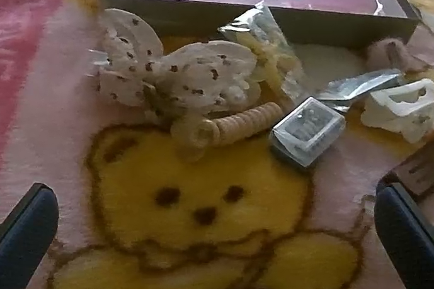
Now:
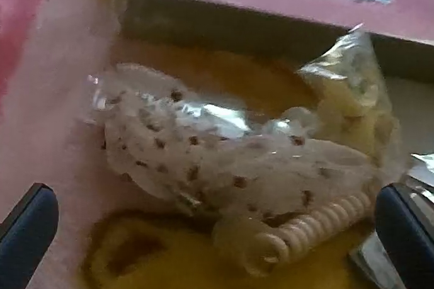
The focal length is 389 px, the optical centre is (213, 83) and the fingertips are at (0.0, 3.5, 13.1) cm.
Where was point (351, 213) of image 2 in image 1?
[266, 116]
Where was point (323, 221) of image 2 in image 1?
[245, 119]
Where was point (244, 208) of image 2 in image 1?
[191, 112]
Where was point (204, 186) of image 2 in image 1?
[165, 104]
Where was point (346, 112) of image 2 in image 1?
[254, 51]
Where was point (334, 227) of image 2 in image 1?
[253, 124]
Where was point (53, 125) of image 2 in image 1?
[65, 83]
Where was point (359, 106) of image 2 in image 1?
[263, 47]
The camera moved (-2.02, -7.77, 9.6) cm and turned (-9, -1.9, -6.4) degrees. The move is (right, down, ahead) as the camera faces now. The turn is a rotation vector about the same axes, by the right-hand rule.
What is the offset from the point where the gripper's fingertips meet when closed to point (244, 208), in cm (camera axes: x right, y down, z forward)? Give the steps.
Same point in image 1: (191, 112)
Lens distortion: small
With the camera's turn undone = (191, 112) rotated by (9, 1.9, 6.4) degrees = (204, 49)
Disparity in y = 49 - 208 = -159 px
Pixels from centre = 49 - 83 = -34 px
Depth = (focal length · move down - pixels from centre · move ahead) / disparity = (389 · (-7.77) - (-34) · 9.6) / (-159) = (-3022.53 - (-326.4)) / (-159) = -2696.13 / (-159) = 17.0 cm
Right of the camera ≈ 1.4 cm
Down from the camera ≈ 5.7 cm
Offset = (right, down, depth) - fingertips = (1.4, 5.7, 17.0) - (0.0, 3.5, 13.1) = (1.4, 2.2, 3.9) cm
Would the fingertips close on that exact spot? no
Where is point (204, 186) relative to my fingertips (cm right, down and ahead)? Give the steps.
Same point in image 1: (165, 104)
Lens distortion: small
With the camera's turn undone = (165, 104) rotated by (9, 1.9, 6.4) degrees = (179, 38)
Disparity in y = 38 - 186 = -148 px
Pixels from centre = 38 - 83 = -45 px
Depth = (focal length · move down - pixels from centre · move ahead) / disparity = (389 · (-7.77) - (-45) · 9.6) / (-148) = (-3022.53 - (-432)) / (-148) = -2590.53 / (-148) = 17.5 cm
Right of the camera ≈ -0.4 cm
Down from the camera ≈ 4.8 cm
Offset = (right, down, depth) - fingertips = (-0.4, 4.8, 17.5) - (0.0, 3.5, 13.1) = (-0.4, 1.3, 4.4) cm
Would the fingertips close on that exact spot? no
